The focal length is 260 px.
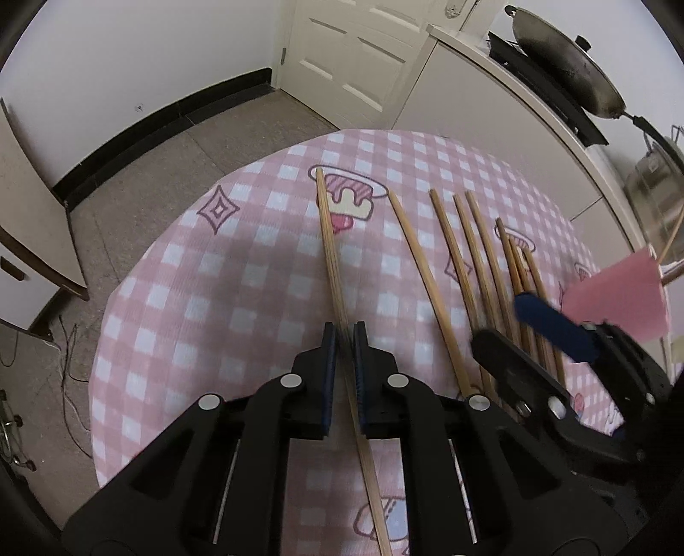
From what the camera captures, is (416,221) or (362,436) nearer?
(362,436)

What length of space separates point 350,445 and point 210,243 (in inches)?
4.90

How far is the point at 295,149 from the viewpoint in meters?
0.17

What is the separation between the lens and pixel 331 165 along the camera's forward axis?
6.75 inches

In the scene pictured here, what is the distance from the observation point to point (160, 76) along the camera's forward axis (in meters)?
0.74

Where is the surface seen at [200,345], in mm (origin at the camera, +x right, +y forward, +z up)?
(-67, 107, -38)

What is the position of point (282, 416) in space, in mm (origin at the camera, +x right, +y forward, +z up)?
(-17, 64, -43)

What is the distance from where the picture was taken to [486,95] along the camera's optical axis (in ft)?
1.04

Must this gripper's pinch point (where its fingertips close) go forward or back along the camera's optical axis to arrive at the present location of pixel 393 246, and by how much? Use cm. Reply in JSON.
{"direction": "forward", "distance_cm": 2.6}

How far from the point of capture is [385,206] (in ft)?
0.55

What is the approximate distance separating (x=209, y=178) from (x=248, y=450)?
1.09m

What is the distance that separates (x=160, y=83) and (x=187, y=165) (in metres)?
0.47

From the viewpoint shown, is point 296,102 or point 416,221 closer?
point 416,221

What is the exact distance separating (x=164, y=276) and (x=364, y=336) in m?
0.10

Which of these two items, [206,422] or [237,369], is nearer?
[206,422]

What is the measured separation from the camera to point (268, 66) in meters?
1.17

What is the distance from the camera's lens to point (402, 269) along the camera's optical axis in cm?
15.2

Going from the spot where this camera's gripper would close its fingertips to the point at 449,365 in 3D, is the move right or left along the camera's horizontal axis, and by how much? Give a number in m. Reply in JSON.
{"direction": "right", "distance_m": 0.060}

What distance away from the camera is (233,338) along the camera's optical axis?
11.3cm

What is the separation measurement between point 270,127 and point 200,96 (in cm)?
44.5

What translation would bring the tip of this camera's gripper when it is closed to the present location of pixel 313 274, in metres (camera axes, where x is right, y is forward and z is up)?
(-0.015, 0.006, 0.030)

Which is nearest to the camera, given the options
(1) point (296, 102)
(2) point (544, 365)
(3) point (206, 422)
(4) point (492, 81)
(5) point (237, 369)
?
(3) point (206, 422)

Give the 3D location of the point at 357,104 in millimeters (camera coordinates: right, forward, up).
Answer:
(59, 1066, 732)

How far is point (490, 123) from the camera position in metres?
0.34

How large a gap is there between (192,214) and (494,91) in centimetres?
44.0

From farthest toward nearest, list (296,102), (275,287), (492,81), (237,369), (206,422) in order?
(296,102) > (492,81) > (275,287) > (237,369) > (206,422)

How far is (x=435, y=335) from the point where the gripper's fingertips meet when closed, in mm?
53
